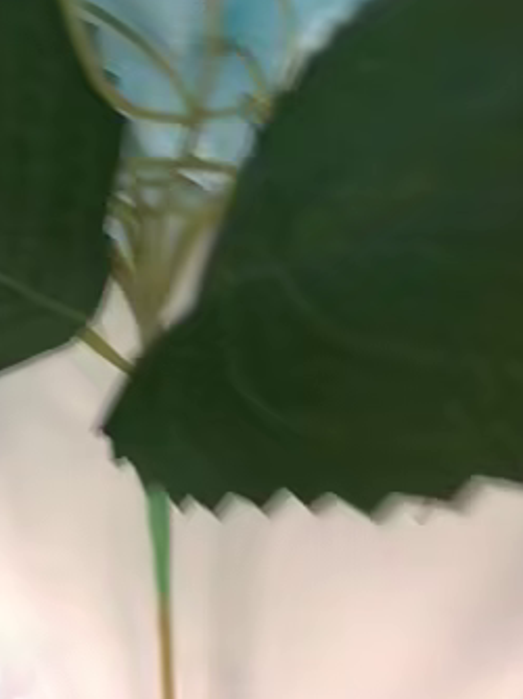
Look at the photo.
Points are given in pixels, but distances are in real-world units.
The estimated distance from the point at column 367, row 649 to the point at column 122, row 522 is 72 mm.
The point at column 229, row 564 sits 216 mm from the camera.
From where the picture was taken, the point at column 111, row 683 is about 215 mm away.
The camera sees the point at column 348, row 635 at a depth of 217 mm.
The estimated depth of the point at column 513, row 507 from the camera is 218 mm.
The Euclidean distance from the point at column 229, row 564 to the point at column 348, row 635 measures 37 mm.
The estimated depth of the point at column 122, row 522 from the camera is 215 mm.
